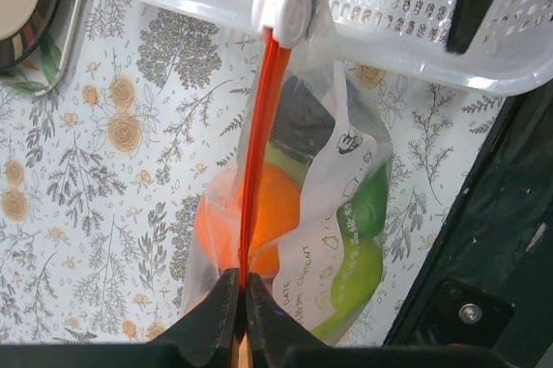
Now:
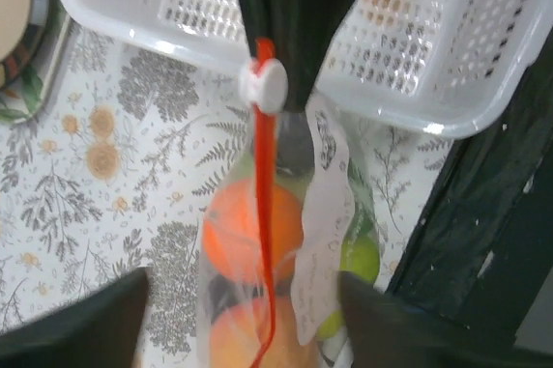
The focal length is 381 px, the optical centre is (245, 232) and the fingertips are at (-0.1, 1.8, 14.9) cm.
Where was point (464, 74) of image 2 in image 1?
[523, 20]
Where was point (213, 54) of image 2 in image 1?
[235, 10]
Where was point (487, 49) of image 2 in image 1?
out of view
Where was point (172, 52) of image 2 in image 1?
[192, 10]
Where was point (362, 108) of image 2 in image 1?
[400, 64]
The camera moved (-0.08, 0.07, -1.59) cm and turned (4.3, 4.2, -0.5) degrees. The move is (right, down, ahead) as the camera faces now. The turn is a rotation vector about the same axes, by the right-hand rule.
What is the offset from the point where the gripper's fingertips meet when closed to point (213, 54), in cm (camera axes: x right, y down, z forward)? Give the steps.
In image 1: (235, 10)
Lens distortion: small
Corrected for the turn = (235, 10) rotated by (-4.3, -4.2, 0.5) degrees = (210, 46)
Parallax in y = 46 − 54 = -8 px, too small to triangulate
Depth ≈ 28.5 cm
Right of the camera = (x − centre x) × depth ÷ focal length = (213 − 245) × 28.5 ÷ 381 = -2.4 cm
Down from the camera = (y − centre y) × depth ÷ focal length = (54 − 232) × 28.5 ÷ 381 = -13.3 cm
Offset = (right, down, depth) − fingertips = (-2.4, -13.3, 28.5) − (-0.1, 1.8, 14.9) = (-2.3, -15.1, 13.6) cm
If I closed now, would that point be between the fingertips? no
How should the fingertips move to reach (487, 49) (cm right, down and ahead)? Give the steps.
In image 1: out of view, so can't triangulate
Depth ≈ 27.8 cm
Right of the camera ≈ 18.0 cm
Down from the camera ≈ -13.6 cm
Offset = (right, down, depth) − fingertips = (18.0, -13.6, 27.8) − (-0.1, 1.8, 14.9) = (18.1, -15.4, 12.9) cm
If I closed now, would that point be between the fingertips? no
